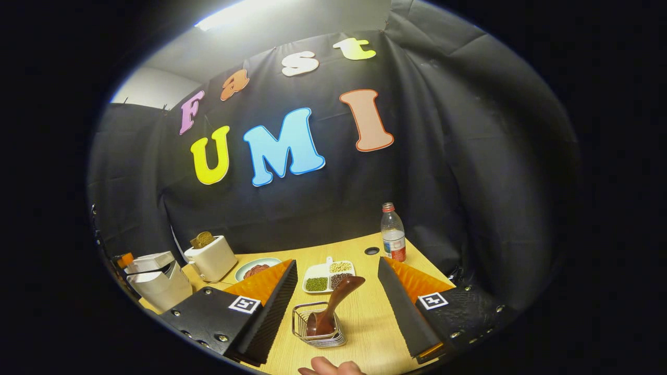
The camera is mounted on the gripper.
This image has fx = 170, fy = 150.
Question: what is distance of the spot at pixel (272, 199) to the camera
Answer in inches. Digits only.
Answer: 27

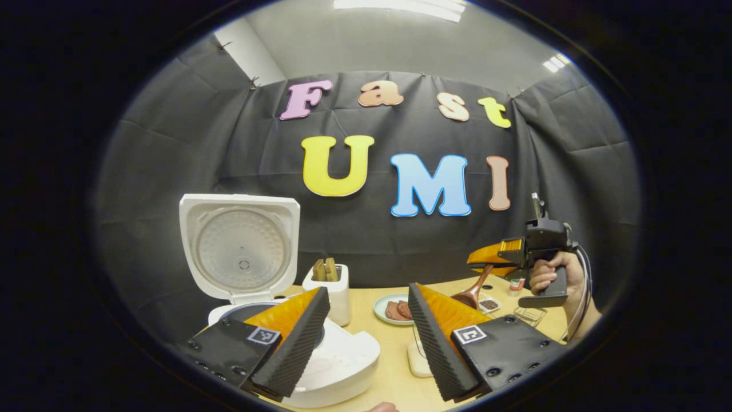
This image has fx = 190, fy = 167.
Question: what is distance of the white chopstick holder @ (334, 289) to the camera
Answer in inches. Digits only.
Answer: 19

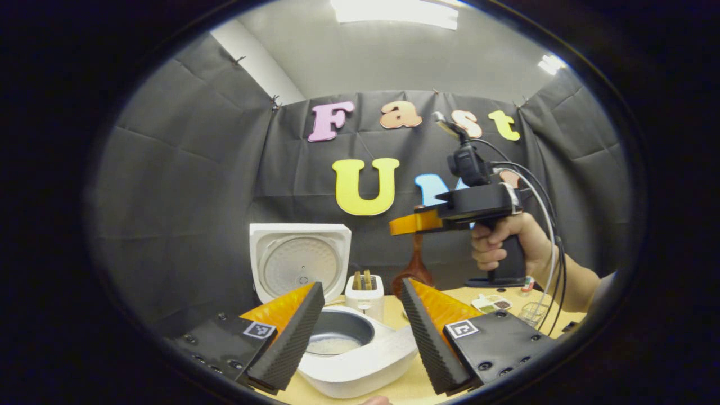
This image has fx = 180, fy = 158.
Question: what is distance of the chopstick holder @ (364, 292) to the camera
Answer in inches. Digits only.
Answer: 22

